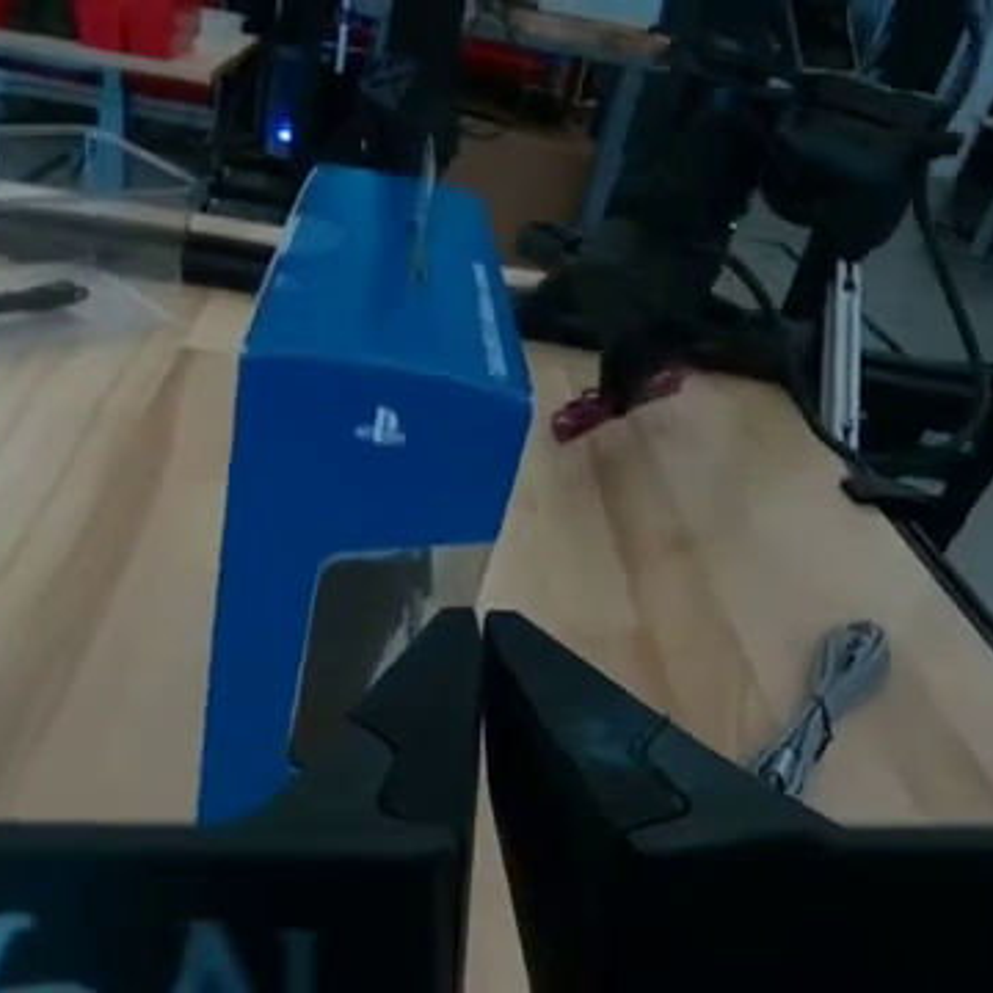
Input: Estimate the camera's range to the blue controller box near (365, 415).
Output: 19.5 cm
Input: The blue controller box: lateral and vertical shift needed to align the TCP?
Output: left 2.1 cm and up 0.7 cm
